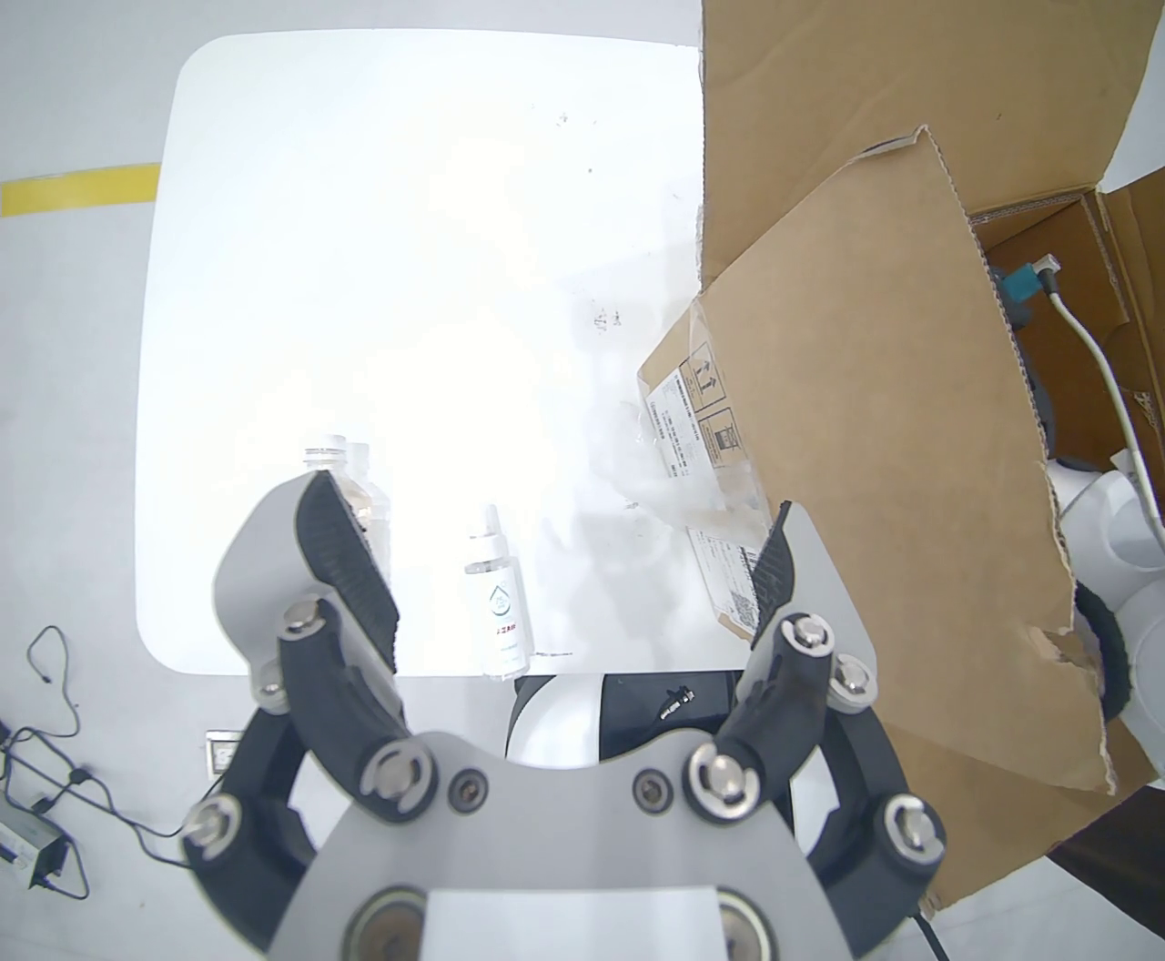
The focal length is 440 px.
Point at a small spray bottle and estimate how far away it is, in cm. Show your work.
Position in the image: (491, 575)
Edges: (477, 517), (509, 679)
Size in pixels = √((509 - 477)² + (679 - 517)²) = 165 px
Actual size ≈ 13.1 cm
Distance = focal length · actual size / size in pixels = 440 · 13.1 / 165 = 34.9 cm
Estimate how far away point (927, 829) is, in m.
0.06
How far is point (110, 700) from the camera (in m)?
0.87
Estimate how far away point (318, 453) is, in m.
0.33
